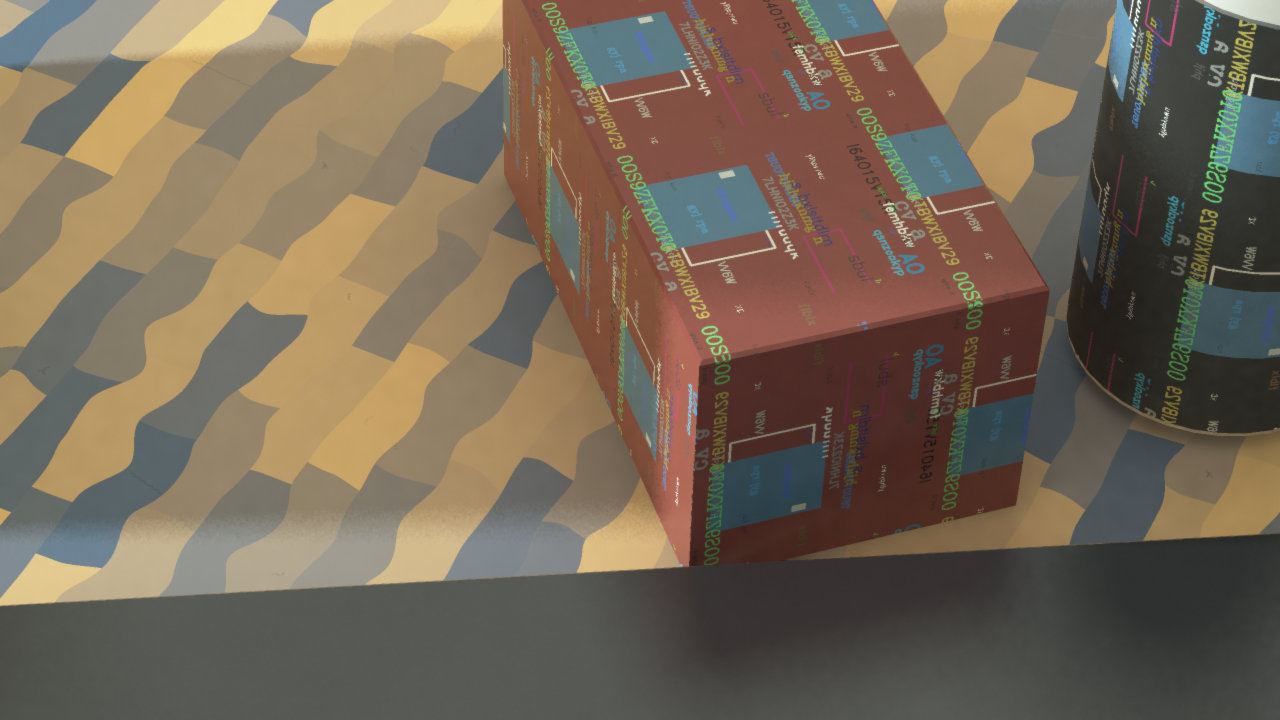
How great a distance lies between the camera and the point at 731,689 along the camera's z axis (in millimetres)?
631

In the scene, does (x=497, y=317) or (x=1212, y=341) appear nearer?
(x=1212, y=341)

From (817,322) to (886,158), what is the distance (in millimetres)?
53

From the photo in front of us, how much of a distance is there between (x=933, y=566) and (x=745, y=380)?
6.2cm

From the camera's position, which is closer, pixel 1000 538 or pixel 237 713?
pixel 237 713

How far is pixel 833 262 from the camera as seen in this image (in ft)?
2.108

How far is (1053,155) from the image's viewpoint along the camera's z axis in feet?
2.520

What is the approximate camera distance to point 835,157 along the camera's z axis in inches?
26.20

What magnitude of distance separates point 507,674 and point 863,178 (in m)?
0.128

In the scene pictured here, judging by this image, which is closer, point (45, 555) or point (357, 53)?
point (45, 555)

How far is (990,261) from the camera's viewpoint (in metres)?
0.644

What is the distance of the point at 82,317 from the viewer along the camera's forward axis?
720 millimetres

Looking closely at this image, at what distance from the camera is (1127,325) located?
0.688 metres

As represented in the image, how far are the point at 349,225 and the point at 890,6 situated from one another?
6.22 inches

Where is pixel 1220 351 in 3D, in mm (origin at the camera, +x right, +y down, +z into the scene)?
(124, -2, 679)

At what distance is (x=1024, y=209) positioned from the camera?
0.754m

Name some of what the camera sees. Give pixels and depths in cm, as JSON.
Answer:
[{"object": "box", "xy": [773, 267], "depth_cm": 64.1}]

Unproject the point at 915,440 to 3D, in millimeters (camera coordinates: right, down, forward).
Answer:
(57, 17, 658)
